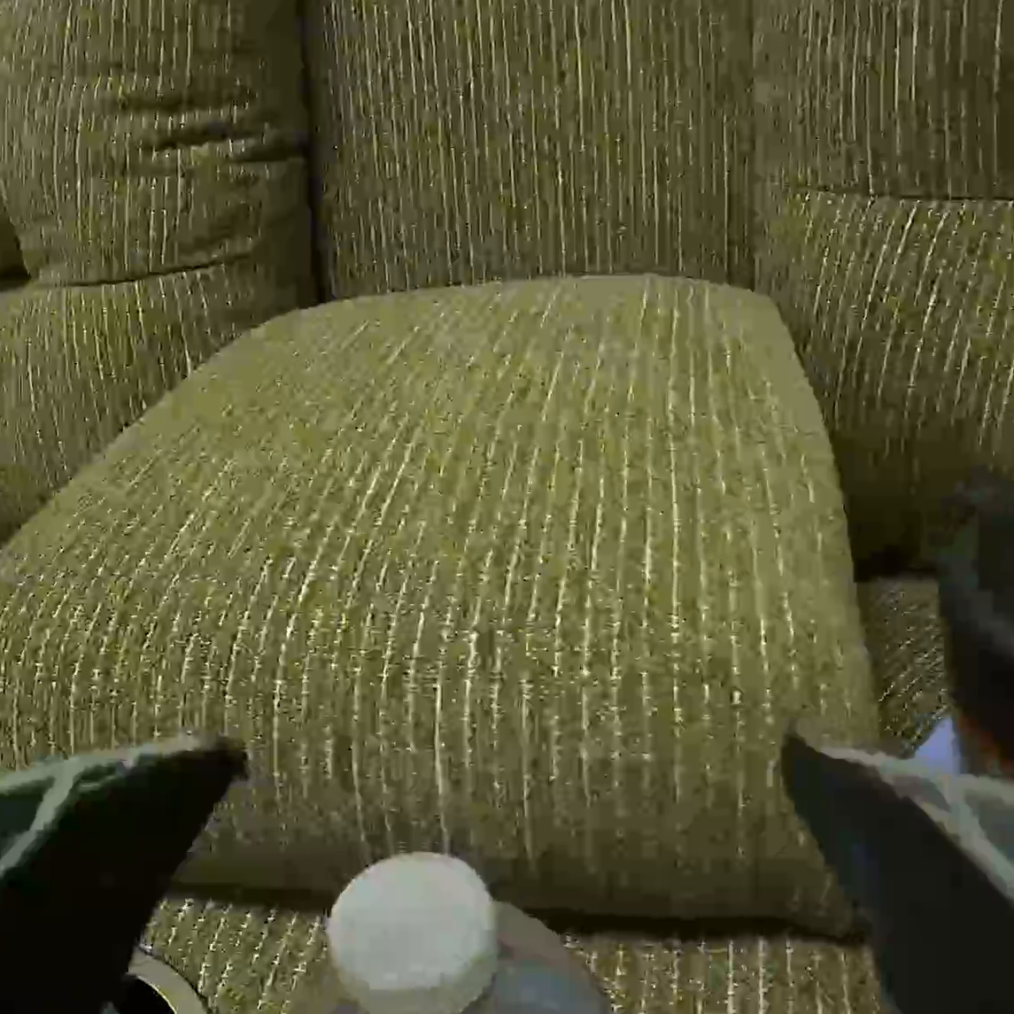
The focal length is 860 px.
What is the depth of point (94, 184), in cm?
49.5
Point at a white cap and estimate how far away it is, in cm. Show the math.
Position in the image: (412, 920)
Opposite edges: (329, 948), (496, 932)
Span in pixels = √((496 − 329)² + (948 − 932)²) = 168 px
True span ≈ 2.6 cm
Distance from the camera = focal length × true span / span in pixels = 860 × 2.6 / 168 = 13.3 cm
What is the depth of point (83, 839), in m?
0.082
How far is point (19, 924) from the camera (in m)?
0.072
